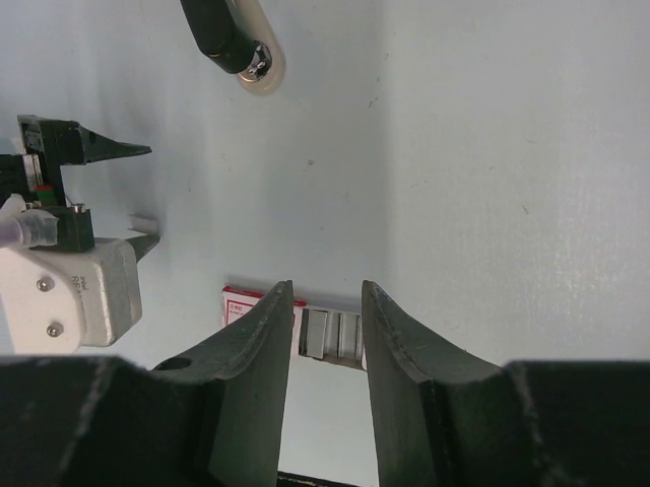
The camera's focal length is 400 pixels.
Query: Say the depth of point [381, 406]. I need it in mm.
Result: 91
Query: How far off is point [253, 17] from point [90, 25] in mm?
Result: 159
Query: How far away does point [253, 17] sit from the point where this was shot in mm?
Result: 276
Query: From this vantage point, how far off is point [197, 50] in mm?
Result: 300
Query: Need depth of point [184, 162] from the camera. I need it in mm.
Result: 317
Query: How far does point [46, 170] lie from the point of view of this shot in mm?
Result: 213
Query: When you look at this photo, can you tell me which of the two, point [90, 25] or point [509, 176], is positioned farther away from the camera that took it?
Result: point [90, 25]
